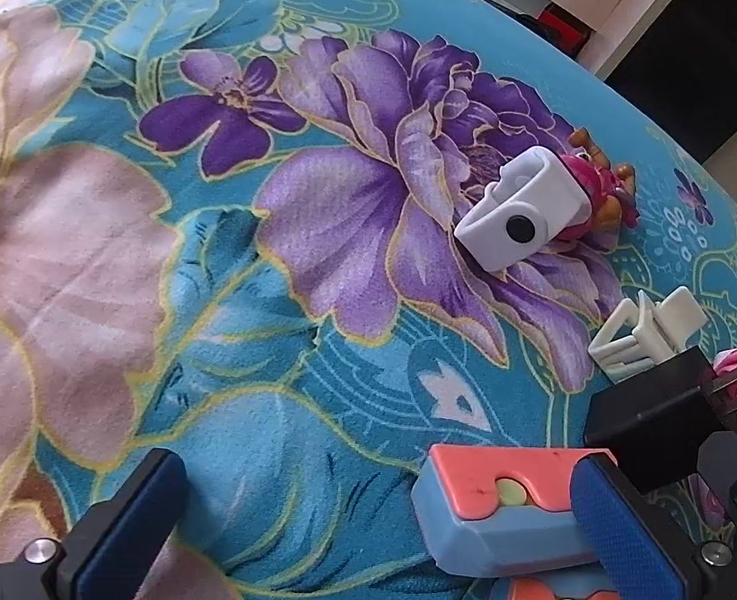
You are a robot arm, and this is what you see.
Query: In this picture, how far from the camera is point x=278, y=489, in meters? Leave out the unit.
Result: 0.117
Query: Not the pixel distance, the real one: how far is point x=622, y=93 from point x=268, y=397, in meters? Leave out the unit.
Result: 1.273
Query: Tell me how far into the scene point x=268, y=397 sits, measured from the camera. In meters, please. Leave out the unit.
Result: 0.128
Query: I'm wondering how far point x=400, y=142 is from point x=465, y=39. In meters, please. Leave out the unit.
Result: 0.139
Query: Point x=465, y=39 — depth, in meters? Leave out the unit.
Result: 0.272
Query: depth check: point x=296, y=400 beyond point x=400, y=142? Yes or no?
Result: No.
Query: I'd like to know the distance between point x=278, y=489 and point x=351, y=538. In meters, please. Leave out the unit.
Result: 0.025
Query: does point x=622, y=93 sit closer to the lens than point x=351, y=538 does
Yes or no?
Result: No.
